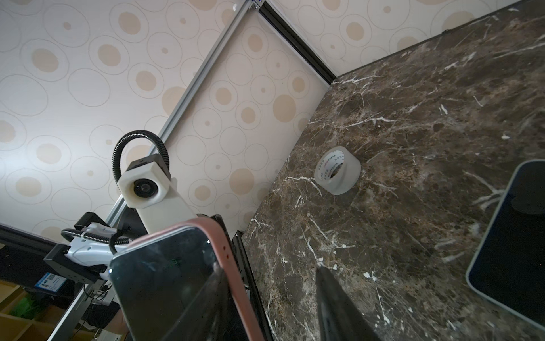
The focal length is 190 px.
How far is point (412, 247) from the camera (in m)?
0.270
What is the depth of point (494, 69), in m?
0.297
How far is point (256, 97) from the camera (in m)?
0.754
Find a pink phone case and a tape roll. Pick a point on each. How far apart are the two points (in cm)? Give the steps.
Pink phone case: pixel (222, 245), depth ≈ 10.3 cm
Tape roll: pixel (339, 172), depth ≈ 40.2 cm
Offset in the image plane ≈ 17.3 cm
Depth offset = 40.2 − 10.3 = 29.9 cm
Distance = √(offset in the image plane² + depth offset²) = √(17.3² + 29.9²) = 34.5 cm
